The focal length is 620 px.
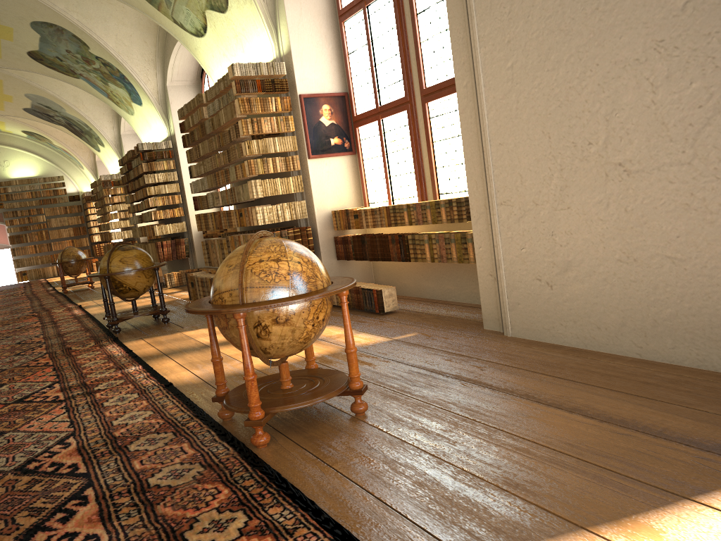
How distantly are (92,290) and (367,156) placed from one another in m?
12.7

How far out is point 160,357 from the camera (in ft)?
25.4

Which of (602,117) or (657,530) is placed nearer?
(657,530)

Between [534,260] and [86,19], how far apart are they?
1322 cm

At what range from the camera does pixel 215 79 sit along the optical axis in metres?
12.5

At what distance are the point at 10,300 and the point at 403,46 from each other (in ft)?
53.8

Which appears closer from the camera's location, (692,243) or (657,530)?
(657,530)

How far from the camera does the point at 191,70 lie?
16288mm

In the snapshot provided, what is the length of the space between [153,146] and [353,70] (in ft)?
27.2

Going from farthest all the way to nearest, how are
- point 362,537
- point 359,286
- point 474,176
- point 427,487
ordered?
point 359,286
point 474,176
point 427,487
point 362,537

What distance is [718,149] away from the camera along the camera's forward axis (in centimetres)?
418

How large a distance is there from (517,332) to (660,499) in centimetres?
336

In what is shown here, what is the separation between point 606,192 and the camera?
501 centimetres

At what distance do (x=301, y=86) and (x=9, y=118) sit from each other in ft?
74.0

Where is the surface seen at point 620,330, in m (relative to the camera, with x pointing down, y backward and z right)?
(0.39, -5.14, 2.14)

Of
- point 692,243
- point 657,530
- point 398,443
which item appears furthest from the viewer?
point 692,243

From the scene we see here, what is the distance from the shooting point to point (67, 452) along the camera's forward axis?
4.62m

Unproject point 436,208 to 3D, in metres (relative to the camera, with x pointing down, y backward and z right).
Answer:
(-0.90, -7.61, 0.92)

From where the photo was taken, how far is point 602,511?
2883 mm

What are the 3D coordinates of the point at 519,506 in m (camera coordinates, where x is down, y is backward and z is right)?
(1.08, -3.02, 0.77)

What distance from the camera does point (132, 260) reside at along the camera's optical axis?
33.4ft

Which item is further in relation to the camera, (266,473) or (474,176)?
(474,176)

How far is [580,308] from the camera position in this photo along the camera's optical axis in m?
5.47
